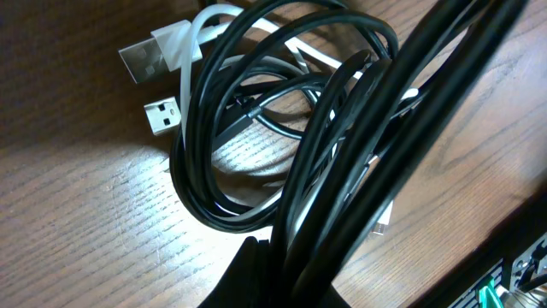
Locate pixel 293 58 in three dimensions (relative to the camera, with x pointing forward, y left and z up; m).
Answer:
(0.138, -0.009, 0.047)

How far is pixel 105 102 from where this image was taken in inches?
4.14

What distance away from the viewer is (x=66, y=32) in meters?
0.09

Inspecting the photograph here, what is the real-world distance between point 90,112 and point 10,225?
2.14 inches

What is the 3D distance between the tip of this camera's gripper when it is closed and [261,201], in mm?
59

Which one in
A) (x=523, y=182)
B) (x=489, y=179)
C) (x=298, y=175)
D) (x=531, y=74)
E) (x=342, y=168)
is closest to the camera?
(x=342, y=168)

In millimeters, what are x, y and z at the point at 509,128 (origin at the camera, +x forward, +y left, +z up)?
(241, -206, 22)

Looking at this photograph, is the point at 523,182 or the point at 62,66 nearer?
the point at 62,66

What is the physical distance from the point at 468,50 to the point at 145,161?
4.60 inches

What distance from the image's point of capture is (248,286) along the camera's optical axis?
0.06m

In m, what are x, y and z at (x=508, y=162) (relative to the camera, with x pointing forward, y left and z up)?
(0.263, -0.223, -0.008)

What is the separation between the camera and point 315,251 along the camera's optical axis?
6.4 cm

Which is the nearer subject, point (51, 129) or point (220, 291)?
point (220, 291)

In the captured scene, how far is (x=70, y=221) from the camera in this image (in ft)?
0.38

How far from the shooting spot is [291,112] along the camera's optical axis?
0.14 m

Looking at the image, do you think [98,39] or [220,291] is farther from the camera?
[98,39]

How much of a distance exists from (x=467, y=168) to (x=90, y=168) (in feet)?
0.88

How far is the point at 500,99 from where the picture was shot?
0.22 meters

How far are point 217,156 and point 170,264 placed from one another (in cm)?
6.4

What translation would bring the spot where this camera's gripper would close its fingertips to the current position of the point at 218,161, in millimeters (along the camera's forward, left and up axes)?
(39, 27, 30)

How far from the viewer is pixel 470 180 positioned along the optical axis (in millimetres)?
245

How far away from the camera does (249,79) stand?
0.425 ft

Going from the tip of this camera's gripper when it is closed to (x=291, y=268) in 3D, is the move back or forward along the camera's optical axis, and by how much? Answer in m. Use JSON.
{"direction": "back", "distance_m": 0.028}

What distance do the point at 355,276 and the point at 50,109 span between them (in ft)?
0.73

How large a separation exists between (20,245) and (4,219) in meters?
0.01

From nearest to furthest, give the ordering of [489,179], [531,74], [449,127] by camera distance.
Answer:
[449,127] < [531,74] < [489,179]

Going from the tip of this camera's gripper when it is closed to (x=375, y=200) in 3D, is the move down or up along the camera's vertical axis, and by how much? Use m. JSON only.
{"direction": "up", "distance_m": 0.024}
